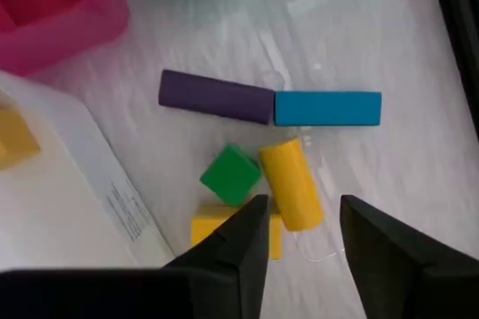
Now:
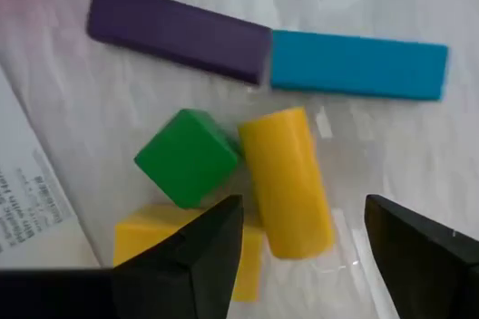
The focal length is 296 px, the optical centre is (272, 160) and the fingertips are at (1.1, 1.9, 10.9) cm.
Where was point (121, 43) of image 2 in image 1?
[180, 107]
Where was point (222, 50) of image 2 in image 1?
[245, 106]
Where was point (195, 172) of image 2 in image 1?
[237, 184]
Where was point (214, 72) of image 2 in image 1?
[239, 119]
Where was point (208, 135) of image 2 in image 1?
[244, 161]
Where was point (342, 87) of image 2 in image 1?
[320, 123]
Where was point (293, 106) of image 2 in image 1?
[291, 137]
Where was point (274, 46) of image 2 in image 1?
[277, 101]
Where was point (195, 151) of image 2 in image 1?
[237, 171]
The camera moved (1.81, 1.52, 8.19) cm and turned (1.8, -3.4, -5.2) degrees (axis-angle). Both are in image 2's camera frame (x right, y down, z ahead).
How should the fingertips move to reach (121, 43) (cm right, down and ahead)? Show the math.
Match in image 1: (180, 107)
Lens distortion: small
With the camera's turn undone = (180, 107) rotated by (-1.8, 3.4, 5.2) degrees = (204, 110)
Parallax in x = 204 - 121 = 83 px
Pixels from centre = 204 - 272 = -68 px
Depth = (focal length * move right - pixels from centre * move ahead) / parallax = (296 * 1.81 - (-68) * 8.19) / 83 = (535.76 - (-556.92)) / 83 = 1092.68 / 83 = 13.2 cm
Right of the camera = (x - centre x) * depth / focal length = (121 - 272) * 13.2 / 296 = -6.7 cm
Down from the camera = (y - centre y) * depth / focal length = (43 - 160) * 13.2 / 296 = -5.2 cm
Offset = (right, down, depth) - fingertips = (-6.7, -5.2, 13.2) - (1.1, 1.9, 10.9) = (-7.8, -7.1, 2.3) cm
Would the fingertips close on that exact spot? no
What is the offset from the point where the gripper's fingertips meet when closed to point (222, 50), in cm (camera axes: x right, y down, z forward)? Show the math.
Match in image 1: (245, 106)
Lens distortion: small
With the camera's turn undone = (245, 106) rotated by (-1.8, 3.4, 5.2) degrees = (267, 114)
Parallax in y = 114 - 50 = 64 px
Pixels from centre = 114 - 160 = -46 px
Depth = (focal length * move down - pixels from centre * move ahead) / parallax = (296 * 1.52 - (-46) * 8.19) / 64 = (449.92 - (-376.74)) / 64 = 826.66 / 64 = 12.9 cm
Right of the camera = (x - centre x) * depth / focal length = (222 - 272) * 12.9 / 296 = -2.2 cm
Down from the camera = (y - centre y) * depth / focal length = (50 - 160) * 12.9 / 296 = -4.8 cm
Offset = (right, down, depth) - fingertips = (-2.2, -4.8, 12.9) - (1.1, 1.9, 10.9) = (-3.3, -6.7, 2.0) cm
Would the fingertips close on that exact spot? no
